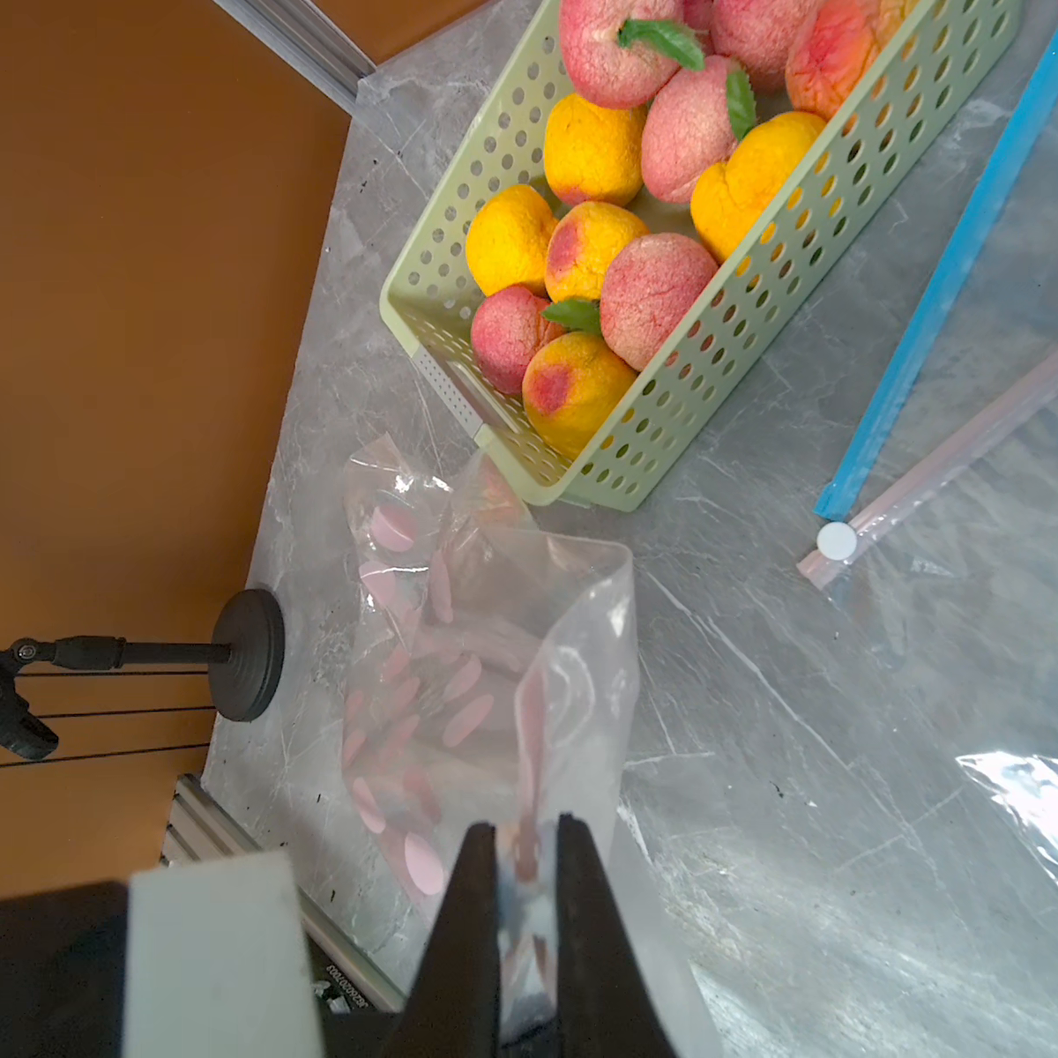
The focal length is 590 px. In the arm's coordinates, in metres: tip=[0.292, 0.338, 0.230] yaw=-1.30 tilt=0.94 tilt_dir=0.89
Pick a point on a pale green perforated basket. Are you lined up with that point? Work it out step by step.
Pale green perforated basket: at (950, 41)
Where the gripper would land if lowered straight down: (842, 750)
Offset right in the image: about 0.081 m
Offset up in the image: about 0.254 m
Image right, in the arm's axes = (cos(yaw), sin(yaw)) = (cos(-1.30), sin(-1.30)) = (0.267, -0.964)
Image up, in the arm's axes = (-sin(yaw), cos(yaw)) = (0.964, 0.267)
Move = offset right * image right + offset up * image up = 0.081 * (0.267, -0.964) + 0.254 * (0.964, 0.267) = (0.266, -0.010) m
Goal = tip + move = (0.292, 0.338) + (0.266, -0.010) = (0.558, 0.328) m
Length of the move = sqrt(0.266^2 + (-0.010)^2) = 0.266 m
Lined up (within 0.02 m)? 0.266 >= 0.02, so no
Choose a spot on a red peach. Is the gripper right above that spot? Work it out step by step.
Red peach: at (663, 270)
Where the gripper would land if lowered straight down: (842, 750)
Offset right in the image: about -0.036 m
Offset up in the image: about 0.198 m
Image right, in the arm's axes = (cos(yaw), sin(yaw)) = (cos(-1.30), sin(-1.30)) = (0.267, -0.964)
Image up, in the arm's axes = (-sin(yaw), cos(yaw)) = (0.964, 0.267)
Move = offset right * image right + offset up * image up = -0.036 * (0.267, -0.964) + 0.198 * (0.964, 0.267) = (0.181, 0.088) m
Goal = tip + move = (0.292, 0.338) + (0.181, 0.088) = (0.473, 0.426) m
Length of the move = sqrt(0.181^2 + 0.088^2) = 0.201 m
Lined up (within 0.02 m)? 0.201 >= 0.02, so no
